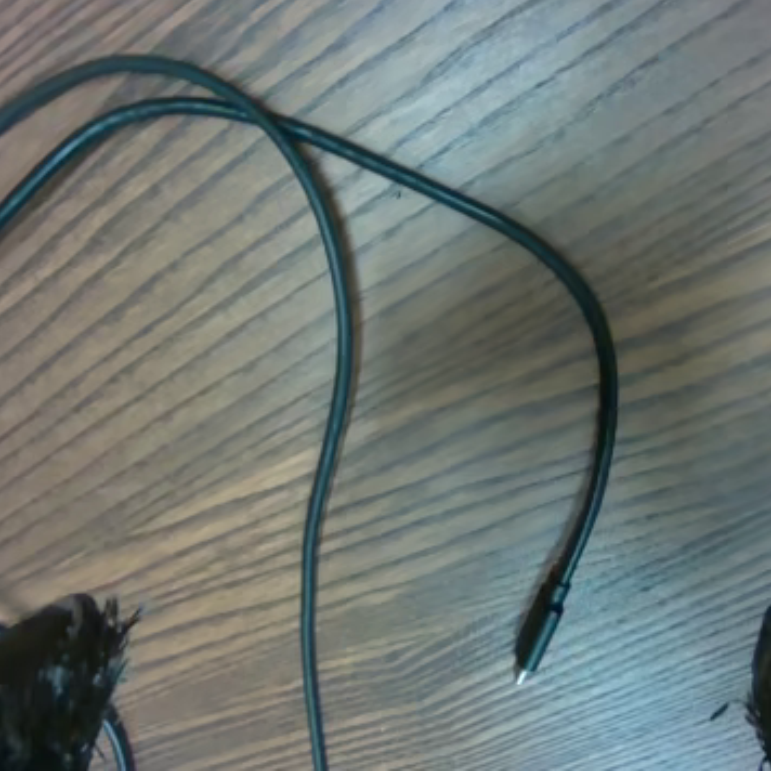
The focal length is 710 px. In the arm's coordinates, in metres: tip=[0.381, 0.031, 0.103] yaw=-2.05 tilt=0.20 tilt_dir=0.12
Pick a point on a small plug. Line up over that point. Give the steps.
Small plug: pixel (549, 605)
Where the gripper would land: (491, 400)
Error right in the image ≈ 0.019 m
Error up in the image ≈ -0.061 m
Image right, in the arm's axes = (cos(yaw), sin(yaw)) = (cos(-2.05), sin(-2.05)) = (-0.461, -0.887)
Image up, in the arm's axes = (-sin(yaw), cos(yaw)) = (0.887, -0.461)
Move = error right × image right + error up × image up = 0.019 × (-0.461, -0.887) + (-0.061) × (0.887, -0.461) = (-0.063, 0.011) m
Target = tip + move = (0.381, 0.031) + (-0.063, 0.011) = (0.318, 0.042) m
Length of the move = √((-0.063)² + 0.011²) = 0.064 m
Lined up before the move (within 0.02 m)? 0.064 ≥ 0.02, so no
